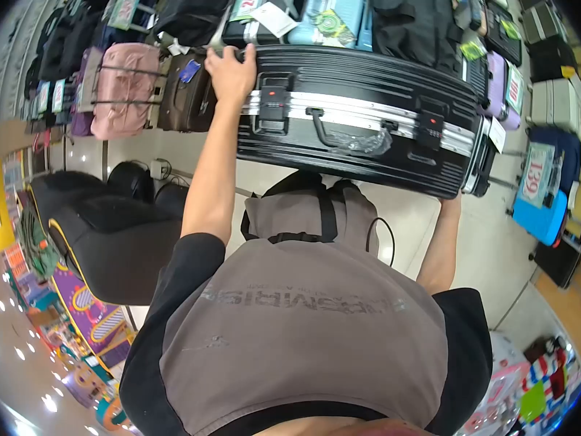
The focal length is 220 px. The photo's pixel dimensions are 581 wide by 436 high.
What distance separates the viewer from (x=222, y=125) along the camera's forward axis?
34.9 centimetres

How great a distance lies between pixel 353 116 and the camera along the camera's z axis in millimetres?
372

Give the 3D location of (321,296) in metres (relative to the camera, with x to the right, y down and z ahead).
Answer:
(0.036, 0.090, 0.245)

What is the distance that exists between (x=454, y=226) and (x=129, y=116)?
1308 mm

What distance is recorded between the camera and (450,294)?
293 mm

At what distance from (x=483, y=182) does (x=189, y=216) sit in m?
1.104

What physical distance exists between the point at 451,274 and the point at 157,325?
21.53 inches

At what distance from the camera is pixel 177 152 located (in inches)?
72.89

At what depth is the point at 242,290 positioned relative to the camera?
23.5cm

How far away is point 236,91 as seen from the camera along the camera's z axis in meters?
0.358

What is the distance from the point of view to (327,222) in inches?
18.12

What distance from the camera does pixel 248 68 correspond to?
0.353 m

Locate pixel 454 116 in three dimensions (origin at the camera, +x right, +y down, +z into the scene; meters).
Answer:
(0.320, -0.195, 0.316)

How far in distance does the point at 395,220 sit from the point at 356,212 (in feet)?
3.456

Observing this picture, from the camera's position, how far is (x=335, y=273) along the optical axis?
0.283m

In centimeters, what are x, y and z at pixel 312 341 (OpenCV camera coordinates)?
(2.1, 11.3, 18.1)

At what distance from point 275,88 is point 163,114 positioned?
854 millimetres
